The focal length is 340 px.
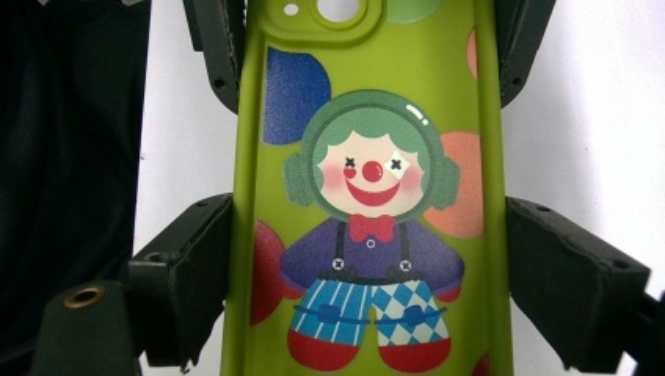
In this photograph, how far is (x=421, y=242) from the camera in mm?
83

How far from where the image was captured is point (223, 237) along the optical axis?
0.078 m

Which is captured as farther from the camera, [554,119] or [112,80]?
[112,80]

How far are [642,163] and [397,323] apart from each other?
0.205 metres

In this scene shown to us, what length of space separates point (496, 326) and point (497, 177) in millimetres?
35

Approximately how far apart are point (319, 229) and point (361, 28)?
2.07 inches

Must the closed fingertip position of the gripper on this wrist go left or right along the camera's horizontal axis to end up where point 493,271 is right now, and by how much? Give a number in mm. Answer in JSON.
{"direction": "right", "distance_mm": 29}

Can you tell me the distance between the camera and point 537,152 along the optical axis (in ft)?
0.645

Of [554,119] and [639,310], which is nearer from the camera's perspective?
[639,310]

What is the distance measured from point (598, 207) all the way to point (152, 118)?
26.2 cm

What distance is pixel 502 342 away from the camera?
3.08 inches

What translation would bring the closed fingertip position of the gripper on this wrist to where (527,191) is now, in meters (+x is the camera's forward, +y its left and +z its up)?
(0.080, -0.102, 0.004)

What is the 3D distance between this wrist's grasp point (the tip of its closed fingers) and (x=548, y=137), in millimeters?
150

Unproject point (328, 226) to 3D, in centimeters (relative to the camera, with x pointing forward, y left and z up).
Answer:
(8.3, 0.1, -0.9)

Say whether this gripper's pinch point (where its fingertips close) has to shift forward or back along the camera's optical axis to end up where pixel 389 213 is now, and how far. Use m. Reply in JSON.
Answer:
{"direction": "back", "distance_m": 0.029}

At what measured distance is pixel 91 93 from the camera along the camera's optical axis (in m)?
0.282

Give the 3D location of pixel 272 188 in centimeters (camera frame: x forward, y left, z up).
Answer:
(8.5, 1.5, 0.0)

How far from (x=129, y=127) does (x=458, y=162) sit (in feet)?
0.935

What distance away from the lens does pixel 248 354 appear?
0.264 ft

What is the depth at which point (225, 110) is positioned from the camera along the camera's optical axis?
202 mm

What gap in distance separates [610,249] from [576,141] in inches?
6.57

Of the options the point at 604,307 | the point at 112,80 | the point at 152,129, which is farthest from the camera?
the point at 112,80

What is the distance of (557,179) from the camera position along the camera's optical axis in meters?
0.194

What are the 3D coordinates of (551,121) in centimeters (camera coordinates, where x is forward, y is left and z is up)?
(20.0, -13.0, 3.9)

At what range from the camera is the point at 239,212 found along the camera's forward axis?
0.083 meters

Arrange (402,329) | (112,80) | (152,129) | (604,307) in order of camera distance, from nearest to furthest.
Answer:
(604,307) < (402,329) < (152,129) < (112,80)
